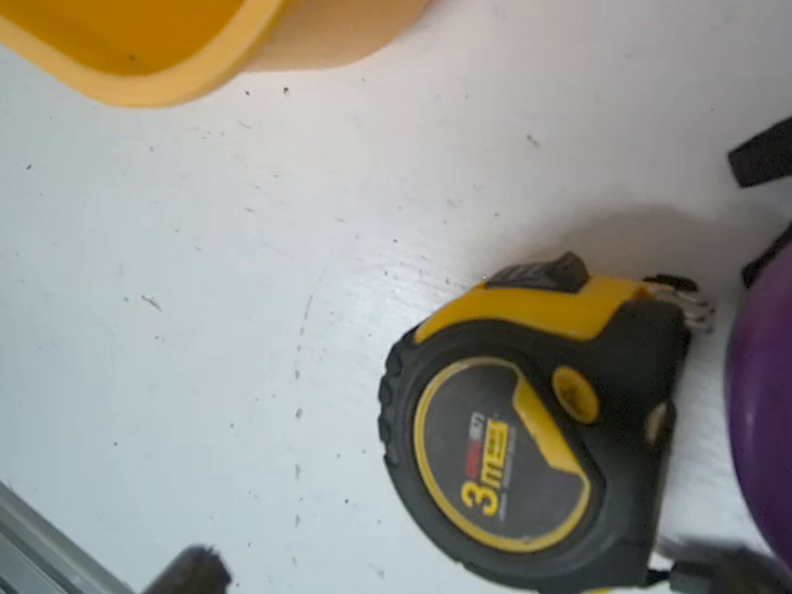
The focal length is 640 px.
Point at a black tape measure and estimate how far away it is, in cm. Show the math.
Location: (526, 387)
Edges: (382, 381), (667, 450)
Size in the image = √((667 − 382)² + (450 − 381)²) = 293 px
Real size ≈ 5.7 cm
Depth = focal length × real size ÷ size in the image = 640 × 5.7 ÷ 293 = 12.5 cm
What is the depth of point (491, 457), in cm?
12.3
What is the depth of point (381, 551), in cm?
19.2
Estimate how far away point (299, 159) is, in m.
0.186
